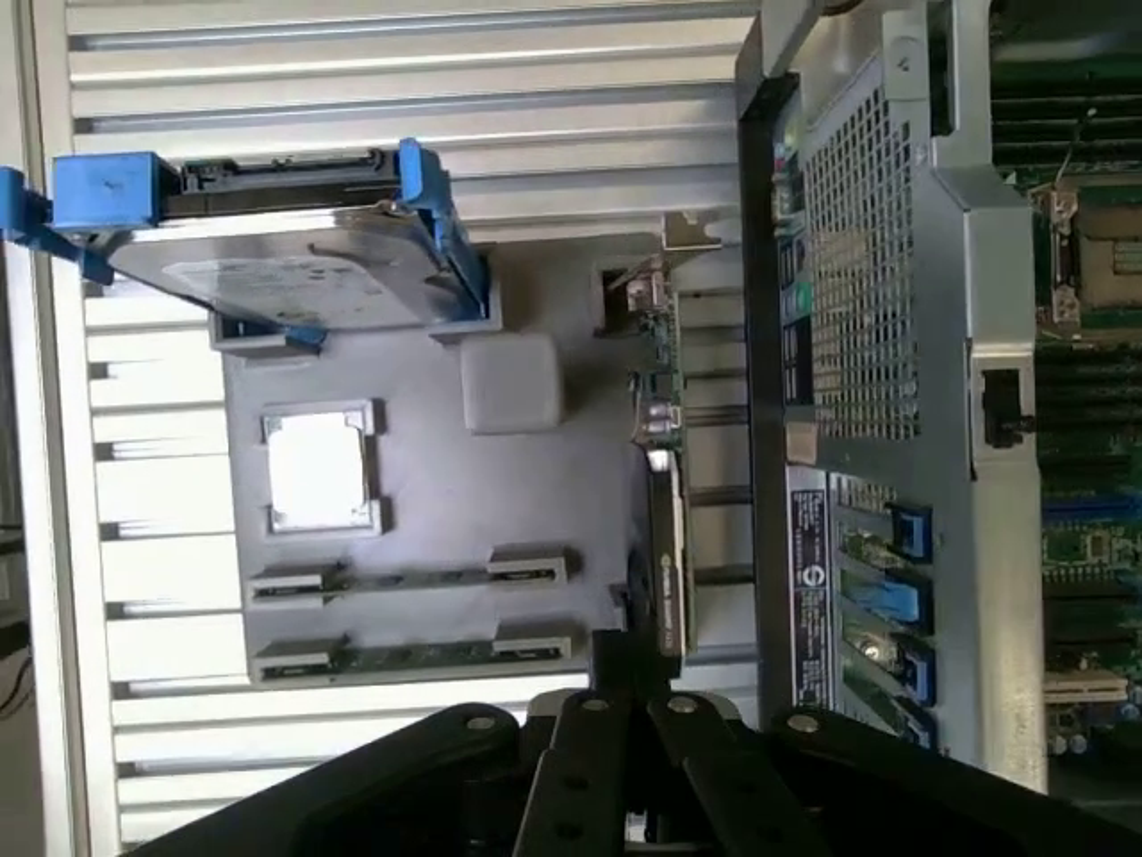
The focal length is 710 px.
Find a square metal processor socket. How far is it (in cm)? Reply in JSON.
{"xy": [318, 450], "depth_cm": 32.4}
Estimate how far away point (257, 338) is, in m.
0.299
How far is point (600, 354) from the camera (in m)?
0.336
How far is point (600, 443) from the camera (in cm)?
33.6
